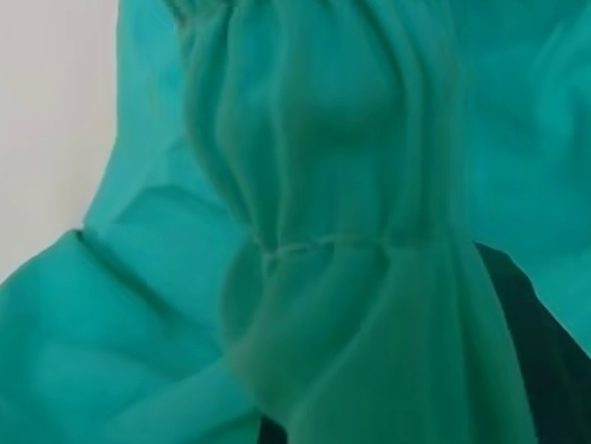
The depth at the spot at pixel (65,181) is 9 inches.
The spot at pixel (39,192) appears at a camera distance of 9 inches.
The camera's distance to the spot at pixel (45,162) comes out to 9 inches.
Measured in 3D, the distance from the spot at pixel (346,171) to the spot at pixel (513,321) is 1 inch.
